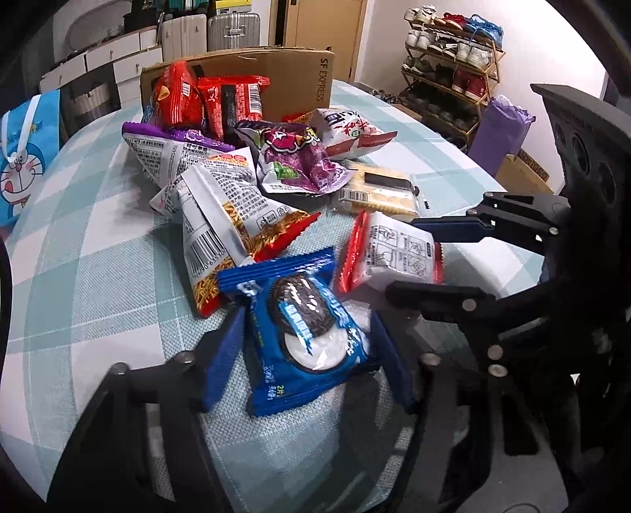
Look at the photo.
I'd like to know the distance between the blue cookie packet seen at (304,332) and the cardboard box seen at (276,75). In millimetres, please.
It's about 301 millimetres.

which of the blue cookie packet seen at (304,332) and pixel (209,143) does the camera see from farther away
Pixel (209,143) sits farther back.

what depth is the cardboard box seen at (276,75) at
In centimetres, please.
The cardboard box seen at (276,75) sits about 25.4 centimetres away.

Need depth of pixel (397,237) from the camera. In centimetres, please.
The camera is 15.2 centimetres from pixel (397,237).

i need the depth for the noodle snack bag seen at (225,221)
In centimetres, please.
I'd estimate 15.5 centimetres.

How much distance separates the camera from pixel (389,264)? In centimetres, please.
That's 14.1 centimetres.

